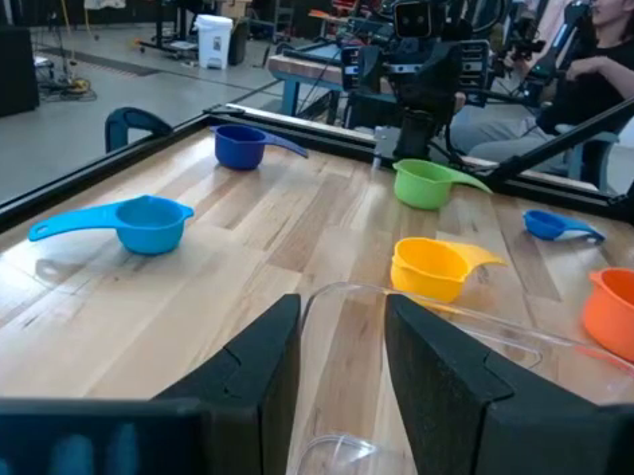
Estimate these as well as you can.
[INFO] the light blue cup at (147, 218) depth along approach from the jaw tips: 31.2 cm
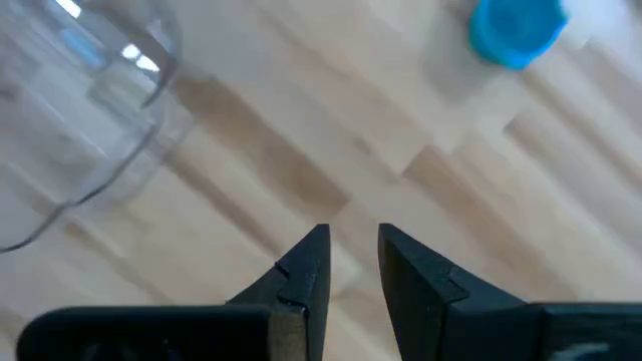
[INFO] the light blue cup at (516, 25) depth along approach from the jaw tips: 20.0 cm
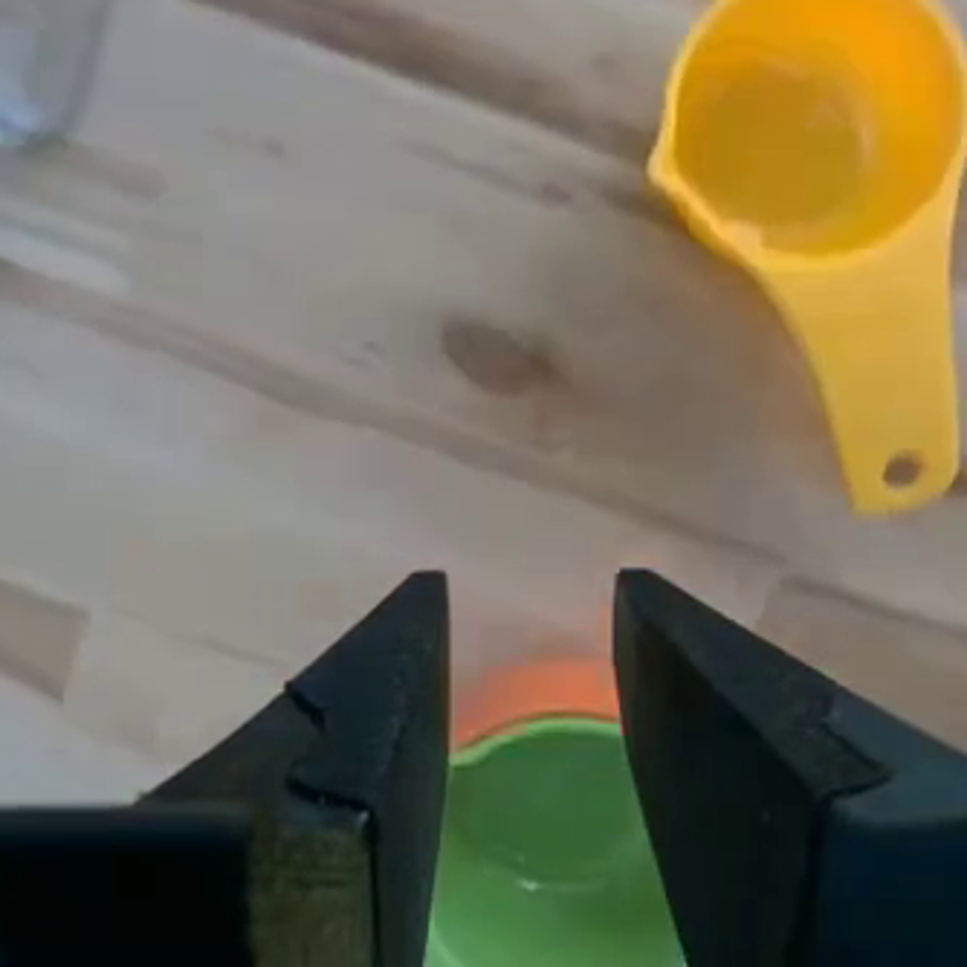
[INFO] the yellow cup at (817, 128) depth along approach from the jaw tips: 17.6 cm
